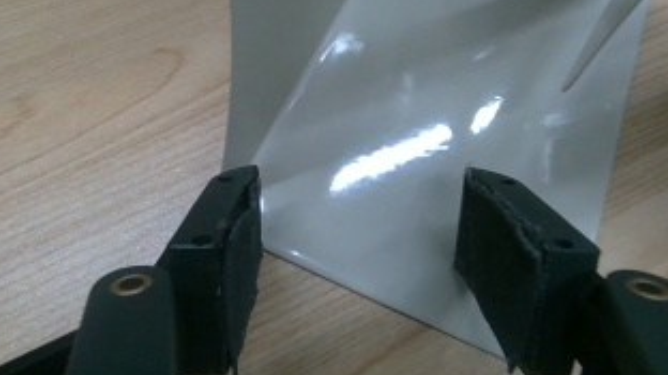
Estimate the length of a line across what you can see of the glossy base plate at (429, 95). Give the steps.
Physical size ≈ 8.4 cm
Opposite edges: (322, 45), (607, 178)
Size in pixels = √((607 − 322)² + (178 − 45)²) = 315 px
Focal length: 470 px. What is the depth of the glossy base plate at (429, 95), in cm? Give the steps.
Distance from the camera = focal length × physical size / size in pixels = 470 × 8.4 / 315 = 12.5 cm
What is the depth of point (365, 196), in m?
0.12
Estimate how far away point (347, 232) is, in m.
0.11
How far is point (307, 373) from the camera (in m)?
0.10
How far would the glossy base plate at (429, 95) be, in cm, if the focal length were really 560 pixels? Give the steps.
Distance from the camera = focal length × physical size / size in pixels = 560 × 8.4 / 315 = 14.9 cm
